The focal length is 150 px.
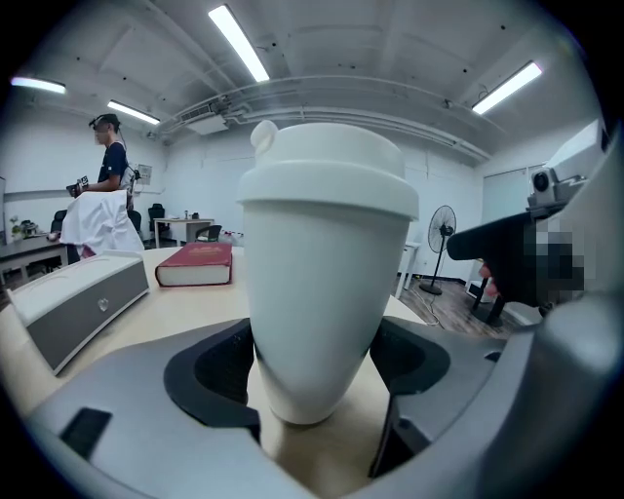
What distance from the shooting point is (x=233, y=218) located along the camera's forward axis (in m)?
3.02

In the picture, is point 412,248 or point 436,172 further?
point 436,172

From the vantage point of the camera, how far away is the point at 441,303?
5.619 feet

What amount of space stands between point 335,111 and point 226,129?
2.45 metres

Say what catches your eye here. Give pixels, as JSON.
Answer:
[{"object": "cup", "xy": [327, 284]}]

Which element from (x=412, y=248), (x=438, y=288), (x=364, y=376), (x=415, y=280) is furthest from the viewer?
(x=415, y=280)

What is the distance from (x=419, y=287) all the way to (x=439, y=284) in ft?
2.35

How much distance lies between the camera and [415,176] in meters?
2.38

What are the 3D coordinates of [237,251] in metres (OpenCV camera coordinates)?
(-0.325, 0.019, 0.601)

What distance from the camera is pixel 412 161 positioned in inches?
91.97

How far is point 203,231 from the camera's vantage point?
2384 mm

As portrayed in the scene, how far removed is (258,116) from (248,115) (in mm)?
215

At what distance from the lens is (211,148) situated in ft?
9.23

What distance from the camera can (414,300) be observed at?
180.7 cm

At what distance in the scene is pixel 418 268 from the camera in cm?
266.4

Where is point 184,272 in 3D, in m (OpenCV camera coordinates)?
(-0.281, 0.055, 0.264)

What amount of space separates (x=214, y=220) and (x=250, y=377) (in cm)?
378.0

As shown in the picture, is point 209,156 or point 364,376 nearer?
point 364,376
